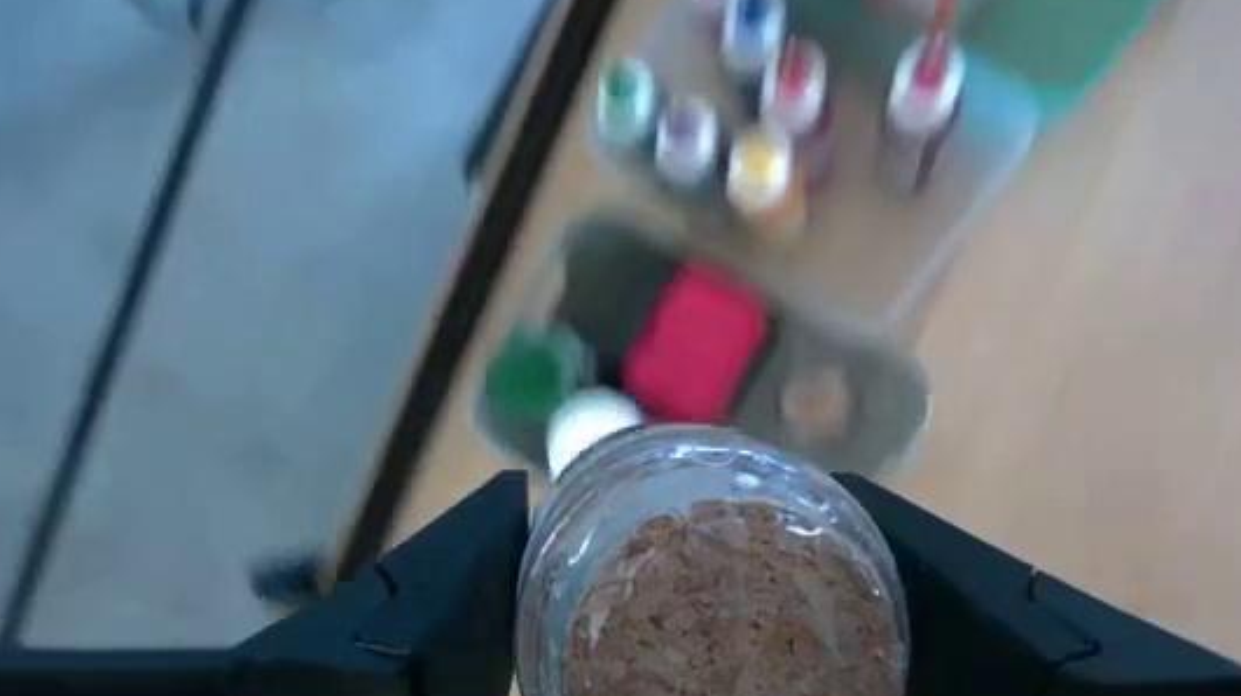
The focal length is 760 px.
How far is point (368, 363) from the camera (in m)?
1.487
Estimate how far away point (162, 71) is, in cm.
171.1
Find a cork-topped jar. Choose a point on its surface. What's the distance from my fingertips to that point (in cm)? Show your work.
Where the fingertips would meet: pixel (675, 506), depth ≈ 11.0 cm
Cork-topped jar: pixel (713, 613), depth ≈ 6.7 cm
Ahead = object depth - fingertip depth = 6.7 - 11.0 = -4.3 cm
Right of the fingertips ≈ 0.0 cm
Down from the fingertips ≈ 0.2 cm
Straight-line distance = √(ahead² + right² + down²) = √((-4.3)² + 0.0² + 0.2²) = 4.3 cm
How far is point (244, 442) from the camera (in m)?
1.559
